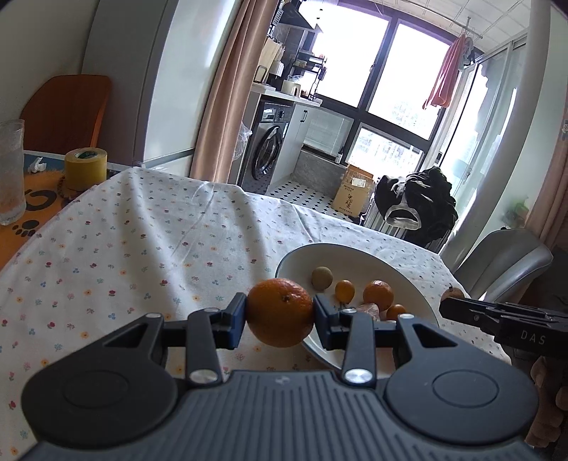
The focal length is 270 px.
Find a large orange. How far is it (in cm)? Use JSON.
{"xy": [279, 306], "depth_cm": 12.0}
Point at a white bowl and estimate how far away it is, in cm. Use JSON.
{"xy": [348, 263], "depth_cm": 34.6}
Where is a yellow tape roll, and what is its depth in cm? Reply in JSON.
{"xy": [85, 165], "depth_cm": 32.1}
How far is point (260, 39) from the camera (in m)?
0.973
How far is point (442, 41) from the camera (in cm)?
176.1
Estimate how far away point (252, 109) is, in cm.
144.2
